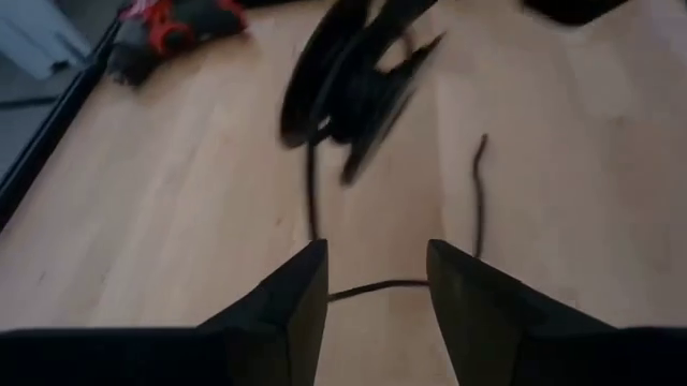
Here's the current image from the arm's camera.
to point at the black reel located at (347,98) how must the gripper move in left right and up down
1.0 cm left / 4.5 cm up.
How much farther forward along the gripper's pointing direction is the black reel located at (347,98) than the fingertips?
3.6 cm.
